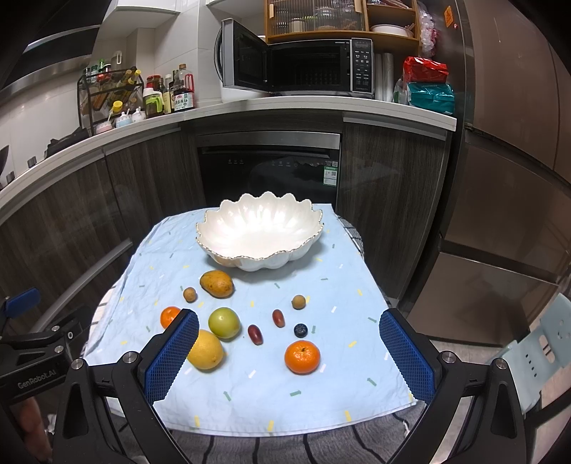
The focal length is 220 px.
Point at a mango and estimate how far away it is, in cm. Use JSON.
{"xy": [217, 284], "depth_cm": 37.1}
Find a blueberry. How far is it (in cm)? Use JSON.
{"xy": [301, 330], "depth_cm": 31.3}
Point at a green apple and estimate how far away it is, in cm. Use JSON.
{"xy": [224, 322], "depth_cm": 29.5}
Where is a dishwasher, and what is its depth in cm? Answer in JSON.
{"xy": [268, 168], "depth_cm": 74.5}
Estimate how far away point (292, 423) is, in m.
0.204
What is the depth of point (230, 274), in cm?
43.7
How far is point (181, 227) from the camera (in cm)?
59.1
